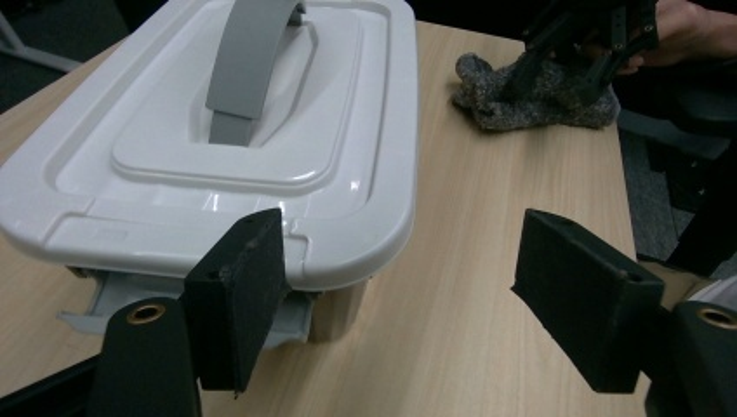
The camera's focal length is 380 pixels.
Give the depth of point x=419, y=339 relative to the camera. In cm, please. 25.2
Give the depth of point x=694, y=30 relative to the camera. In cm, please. 34.6
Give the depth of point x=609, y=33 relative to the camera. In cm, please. 32.0
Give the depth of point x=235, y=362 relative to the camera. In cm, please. 7.0
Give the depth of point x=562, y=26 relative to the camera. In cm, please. 35.5
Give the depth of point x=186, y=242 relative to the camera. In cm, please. 13.7
